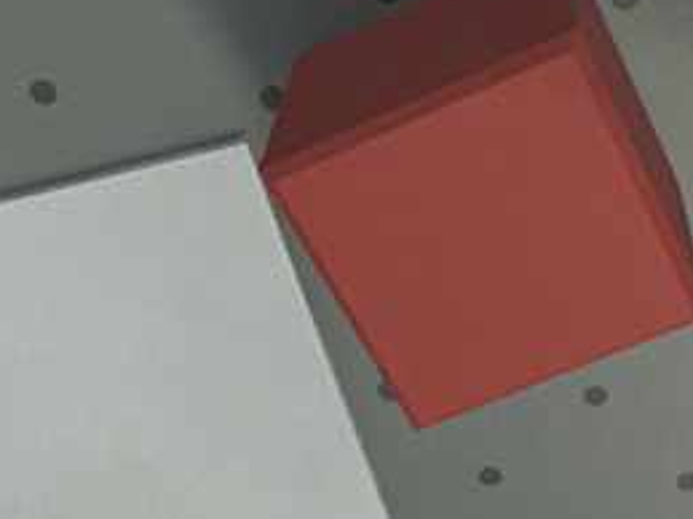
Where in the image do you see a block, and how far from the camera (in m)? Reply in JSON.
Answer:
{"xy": [485, 188], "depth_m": 0.151}

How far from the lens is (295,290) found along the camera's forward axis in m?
0.20

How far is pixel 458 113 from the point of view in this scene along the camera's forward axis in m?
0.15

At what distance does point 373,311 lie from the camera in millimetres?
159

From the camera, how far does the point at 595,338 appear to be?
6.22 inches

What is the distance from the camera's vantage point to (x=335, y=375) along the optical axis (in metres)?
0.20

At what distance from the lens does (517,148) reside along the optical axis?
0.15 m

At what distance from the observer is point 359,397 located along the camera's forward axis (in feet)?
0.68

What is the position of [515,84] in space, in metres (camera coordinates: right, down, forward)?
(0.017, -0.017, 0.145)

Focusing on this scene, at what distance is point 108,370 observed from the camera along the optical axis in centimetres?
20.6
